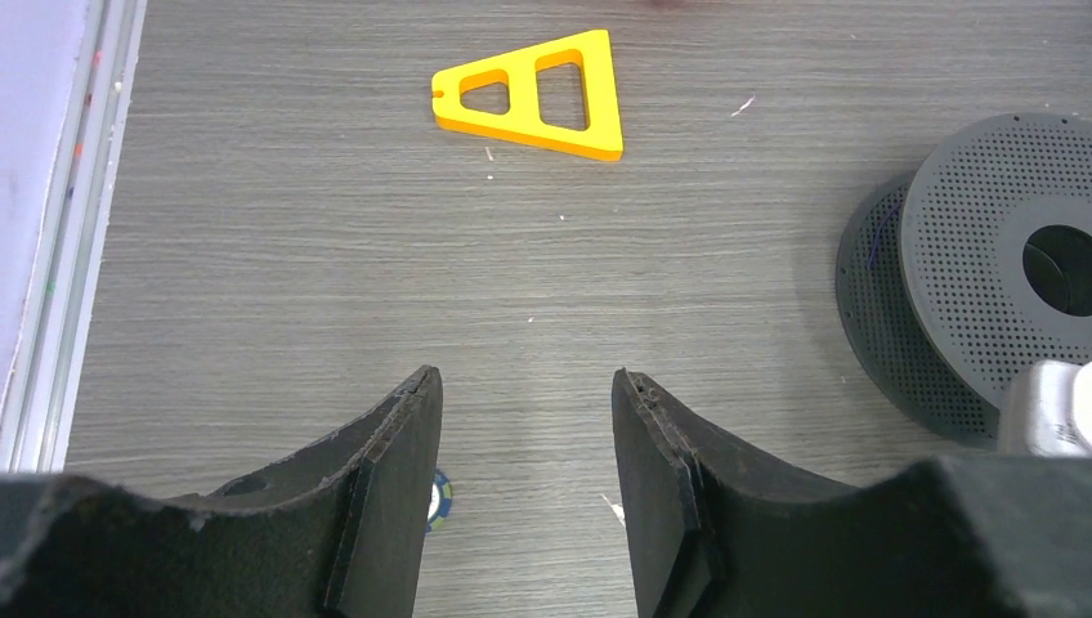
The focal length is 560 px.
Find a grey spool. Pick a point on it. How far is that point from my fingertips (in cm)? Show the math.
Where the fingertips would meet: at (533, 379), depth ≈ 14.9 cm
Grey spool: at (904, 366), depth ≈ 35.8 cm
Forward = object depth - fingertip depth = 35.8 - 14.9 = 20.9 cm
Right of the fingertips ≈ 23.6 cm
Down from the fingertips ≈ 1.8 cm
Distance = sqrt(forward^2 + right^2 + down^2) = sqrt(20.9^2 + 23.6^2 + 1.8^2) = 31.6 cm
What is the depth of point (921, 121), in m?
0.405
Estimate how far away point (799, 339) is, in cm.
36.0
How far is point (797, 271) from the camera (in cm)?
37.1
